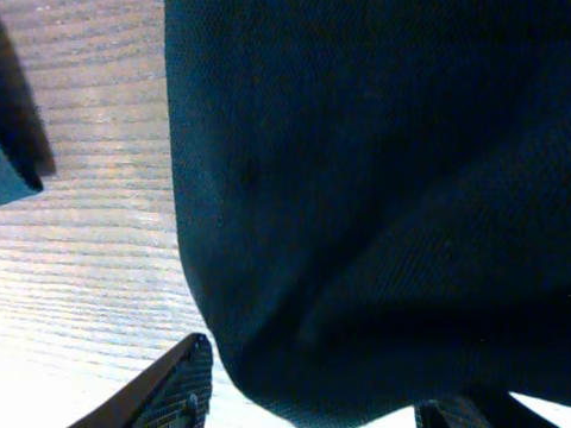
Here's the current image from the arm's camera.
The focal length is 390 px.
<question>Distance from camera to point (541, 238): does it exceed 3 cm? Return a boolean.</question>
<answer>True</answer>
<question>Distance from camera to point (204, 75): does it exceed 20 cm? Return a boolean.</question>
<answer>False</answer>
<question>Distance from camera to point (79, 98): does it exceed 5.5 cm? Return a boolean.</question>
<answer>True</answer>
<question>Distance from camera to point (212, 214): does it exceed 20 cm? Return a boolean.</question>
<answer>False</answer>
<question>Distance from camera to point (186, 100): does it exceed 5.7 cm? Return a boolean.</question>
<answer>True</answer>
<question>Distance from camera to point (110, 302): does it exceed 30 cm? Return a boolean.</question>
<answer>False</answer>
<question>I'd like to know the distance between point (204, 75) and point (541, 238). I need it in centimeters.</question>
<answer>About 7.3 cm.</answer>
